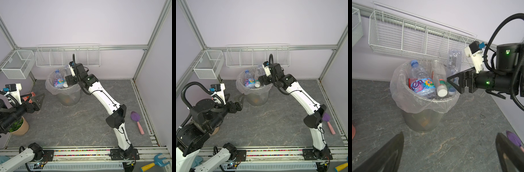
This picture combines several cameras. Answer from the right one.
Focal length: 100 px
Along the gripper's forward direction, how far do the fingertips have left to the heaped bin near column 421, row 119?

Roughly 10.1 inches ahead of the tips.

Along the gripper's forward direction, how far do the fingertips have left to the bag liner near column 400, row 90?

Roughly 9.0 inches ahead of the tips.

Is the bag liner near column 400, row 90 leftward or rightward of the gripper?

I'm going with left.

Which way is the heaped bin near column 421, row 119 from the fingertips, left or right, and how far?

About 4.4 inches to the left, I think.

